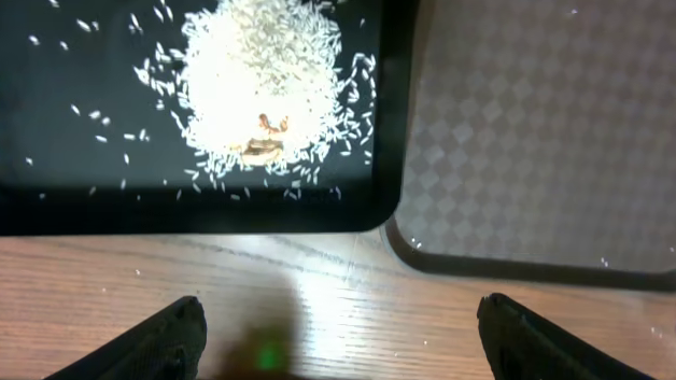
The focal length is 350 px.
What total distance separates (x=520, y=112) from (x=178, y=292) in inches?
10.82

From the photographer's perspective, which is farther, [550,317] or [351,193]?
[550,317]

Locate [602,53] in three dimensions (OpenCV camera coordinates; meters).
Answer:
(0.182, -0.094, 0.237)

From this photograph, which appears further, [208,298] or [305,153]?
[208,298]

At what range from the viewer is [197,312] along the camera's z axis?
93mm

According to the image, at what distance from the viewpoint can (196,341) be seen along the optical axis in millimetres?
92

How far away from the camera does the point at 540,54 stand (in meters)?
0.23

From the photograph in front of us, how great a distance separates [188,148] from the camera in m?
0.23

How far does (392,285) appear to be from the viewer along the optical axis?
26.9cm

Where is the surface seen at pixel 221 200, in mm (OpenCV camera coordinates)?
(-79, 7, 237)

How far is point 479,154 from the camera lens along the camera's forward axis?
0.25 meters

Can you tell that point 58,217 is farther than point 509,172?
No

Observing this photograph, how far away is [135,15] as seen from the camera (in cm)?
20.2

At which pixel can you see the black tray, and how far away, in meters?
(57, 211), 0.222 meters

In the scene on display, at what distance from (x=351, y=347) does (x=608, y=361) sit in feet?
0.80

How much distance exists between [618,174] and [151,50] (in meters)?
0.34

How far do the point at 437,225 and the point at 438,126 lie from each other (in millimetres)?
73

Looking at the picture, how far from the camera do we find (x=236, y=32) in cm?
20.8
